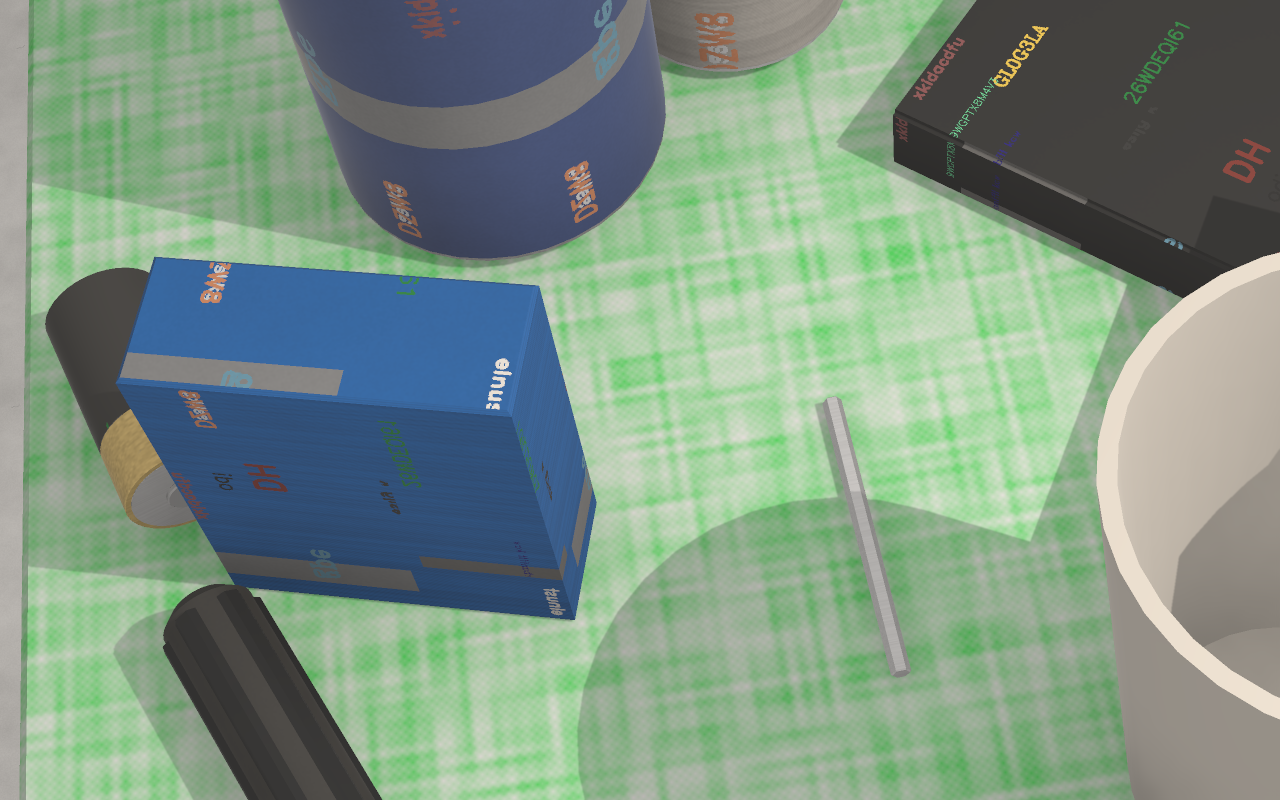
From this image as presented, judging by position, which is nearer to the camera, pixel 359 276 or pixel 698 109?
pixel 359 276

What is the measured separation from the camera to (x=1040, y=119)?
489 millimetres

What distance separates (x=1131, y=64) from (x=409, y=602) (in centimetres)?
18.9

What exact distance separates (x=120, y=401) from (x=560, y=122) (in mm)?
105

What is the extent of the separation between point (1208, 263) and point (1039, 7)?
2.87 inches

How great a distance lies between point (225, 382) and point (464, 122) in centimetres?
8.7

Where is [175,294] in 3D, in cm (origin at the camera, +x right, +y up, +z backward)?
(-8.2, 1.9, -41.1)

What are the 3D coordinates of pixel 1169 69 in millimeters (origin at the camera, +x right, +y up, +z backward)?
(112, 70, -492)

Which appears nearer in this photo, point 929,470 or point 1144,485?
point 1144,485

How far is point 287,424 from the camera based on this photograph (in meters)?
0.41

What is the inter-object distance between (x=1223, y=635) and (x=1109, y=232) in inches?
3.53

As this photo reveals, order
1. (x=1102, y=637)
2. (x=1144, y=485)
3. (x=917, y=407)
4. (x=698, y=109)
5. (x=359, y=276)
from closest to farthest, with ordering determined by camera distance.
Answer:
(x=1144, y=485), (x=359, y=276), (x=1102, y=637), (x=917, y=407), (x=698, y=109)

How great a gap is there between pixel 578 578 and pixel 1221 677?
0.17m

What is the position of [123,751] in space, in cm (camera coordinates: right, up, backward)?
(-10.1, -6.9, -45.9)

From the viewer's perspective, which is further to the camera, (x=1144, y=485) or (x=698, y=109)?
(x=698, y=109)

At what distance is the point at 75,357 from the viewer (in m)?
0.48

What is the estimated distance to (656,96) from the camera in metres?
0.50

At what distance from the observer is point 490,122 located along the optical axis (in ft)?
1.51

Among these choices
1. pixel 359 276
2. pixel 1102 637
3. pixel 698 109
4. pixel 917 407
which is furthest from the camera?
pixel 698 109

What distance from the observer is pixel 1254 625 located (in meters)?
0.44

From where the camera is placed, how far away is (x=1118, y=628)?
361 mm

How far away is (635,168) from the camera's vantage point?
1.647 ft

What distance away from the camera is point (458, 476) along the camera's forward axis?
0.41 m
